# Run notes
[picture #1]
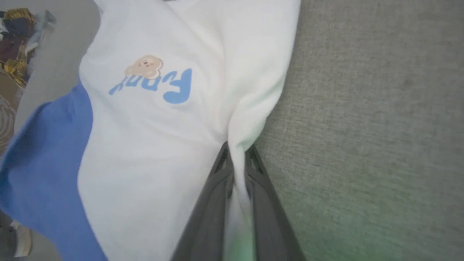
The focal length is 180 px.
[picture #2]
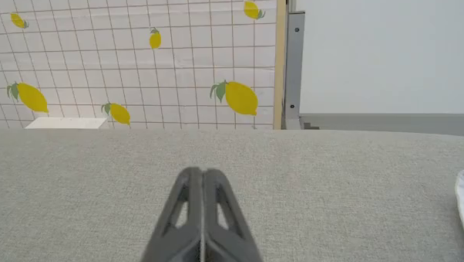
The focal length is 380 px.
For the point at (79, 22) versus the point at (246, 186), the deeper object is the point at (79, 22).
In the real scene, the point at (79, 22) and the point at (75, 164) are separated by 65.5cm, point to point.
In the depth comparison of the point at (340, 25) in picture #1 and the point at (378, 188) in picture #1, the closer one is the point at (378, 188) in picture #1.
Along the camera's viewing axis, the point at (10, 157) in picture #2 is 40.8cm out.
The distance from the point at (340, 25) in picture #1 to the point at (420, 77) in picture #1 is 4.7cm.
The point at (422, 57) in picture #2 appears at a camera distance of 105.7cm.
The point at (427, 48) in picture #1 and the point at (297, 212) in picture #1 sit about 9.9cm from each other.
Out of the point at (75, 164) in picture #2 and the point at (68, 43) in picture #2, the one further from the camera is the point at (68, 43) in picture #2.
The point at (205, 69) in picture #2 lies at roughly 95.1cm from the camera.
